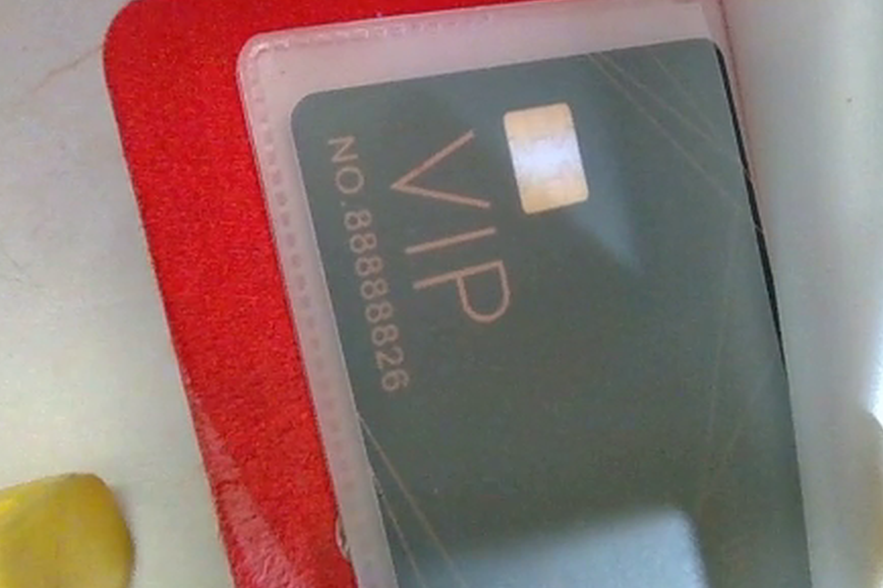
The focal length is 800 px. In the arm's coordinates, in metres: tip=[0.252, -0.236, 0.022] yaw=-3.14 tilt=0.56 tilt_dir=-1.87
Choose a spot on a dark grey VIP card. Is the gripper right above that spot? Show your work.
Dark grey VIP card: at (530, 403)
Going straight down, the gripper lands at: (502, 514)
Offset right in the picture ≈ 0.003 m
Offset up in the picture ≈ 0.013 m
Picture right, in the arm's axes = (cos(yaw), sin(yaw)) = (cos(-3.14), sin(-3.14)) = (-1.000, -0.002)
Picture up, in the arm's axes = (-sin(yaw), cos(yaw)) = (0.002, -1.000)
Move = offset right * picture right + offset up * picture up = 0.003 * (-1.000, -0.002) + 0.013 * (0.002, -1.000) = (-0.003, -0.013) m
Target = tip + move = (0.252, -0.236) + (-0.003, -0.013) = (0.249, -0.249) m
Length of the move = sqrt((-0.003)^2 + (-0.013)^2) = 0.013 m
Lined up (within 0.02 m)? 0.013 < 0.02, so yes
